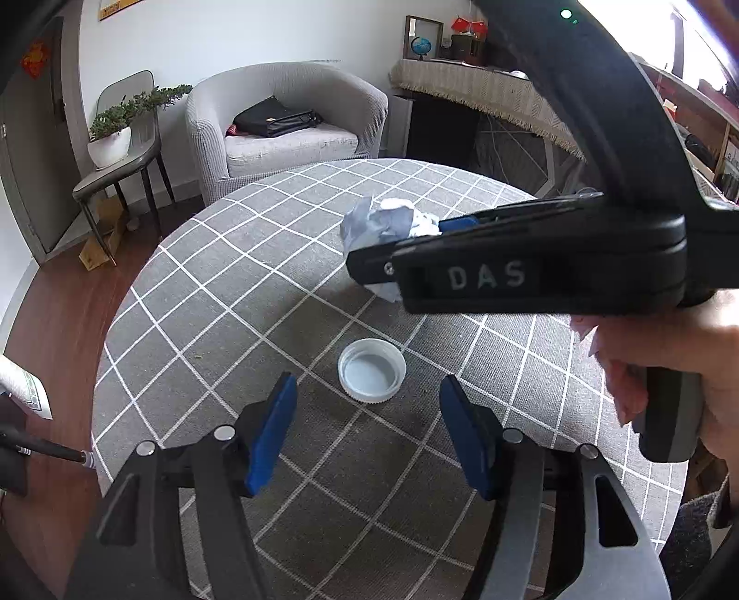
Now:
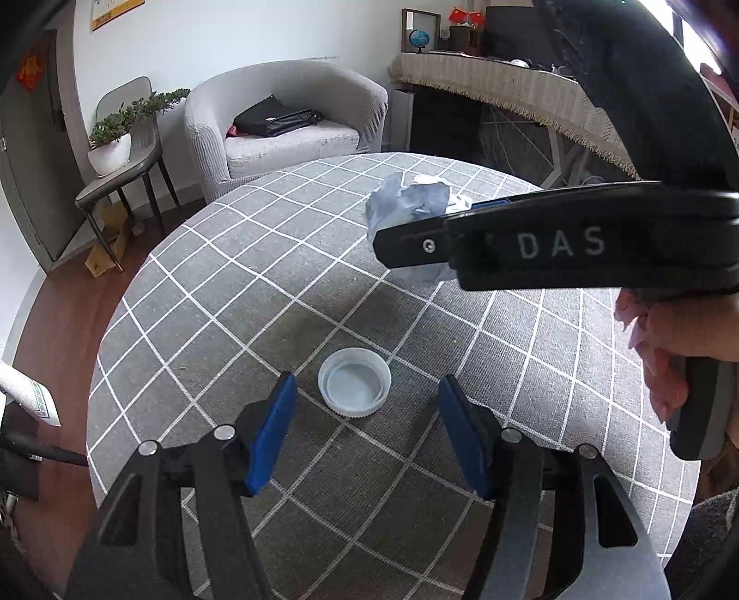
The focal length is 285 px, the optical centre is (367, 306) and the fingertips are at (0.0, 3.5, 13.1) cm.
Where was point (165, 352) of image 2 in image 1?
[178, 341]
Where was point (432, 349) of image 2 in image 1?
[440, 342]
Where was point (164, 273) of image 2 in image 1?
[175, 264]
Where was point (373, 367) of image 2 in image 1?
[387, 357]
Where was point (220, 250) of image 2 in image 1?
[232, 244]
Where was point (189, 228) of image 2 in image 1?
[199, 222]
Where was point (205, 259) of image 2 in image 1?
[217, 252]
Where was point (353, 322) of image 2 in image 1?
[366, 316]
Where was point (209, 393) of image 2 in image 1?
[227, 381]
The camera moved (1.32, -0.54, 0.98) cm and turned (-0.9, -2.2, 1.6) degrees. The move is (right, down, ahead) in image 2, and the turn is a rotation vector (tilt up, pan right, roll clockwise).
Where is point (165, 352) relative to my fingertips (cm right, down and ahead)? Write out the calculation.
Same point in image 1: (178, 341)
Lens distortion: too large to triangulate
Depth ≈ 13.1 cm
Right of the camera ≈ -11.5 cm
Down from the camera ≈ 2.6 cm
From the fingertips = (right, down, depth) - fingertips = (-11.5, 2.6, 13.1) - (0.0, 3.5, 13.1) = (-11.5, -0.9, 0.0) cm
If I closed now, would that point be between the fingertips? no
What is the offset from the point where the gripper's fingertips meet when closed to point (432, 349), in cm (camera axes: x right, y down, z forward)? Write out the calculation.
Same point in image 1: (440, 342)
Lens distortion: small
Corrected for the turn = (440, 342) rotated by (0.9, 2.2, -1.6) degrees = (453, 336)
Shift in x = 453 - 432 = 21 px
Pixels from centre = 453 - 367 = 86 px
Depth = (focal length × move right - pixels from centre × move ahead) / shift = (285 × 1.32 - 86 × 0.98) / 21 = (376.2 - 84.28) / 21 = 291.92 / 21 = 13.9 cm
Right of the camera ≈ 3.3 cm
Down from the camera ≈ 2.2 cm
From the fingertips = (right, down, depth) - fingertips = (3.3, 2.2, 13.9) - (0.0, 3.5, 13.1) = (3.3, -1.3, 0.8) cm
If I closed now, would that point be between the fingertips? maybe
